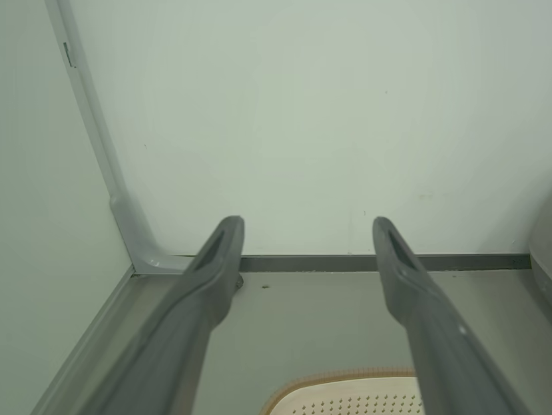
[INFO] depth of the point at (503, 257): 721 mm
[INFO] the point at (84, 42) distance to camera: 566 mm
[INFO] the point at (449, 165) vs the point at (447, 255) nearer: the point at (449, 165)
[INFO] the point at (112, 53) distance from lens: 572 mm
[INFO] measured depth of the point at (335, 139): 616 mm
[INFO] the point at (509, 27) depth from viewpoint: 486 mm
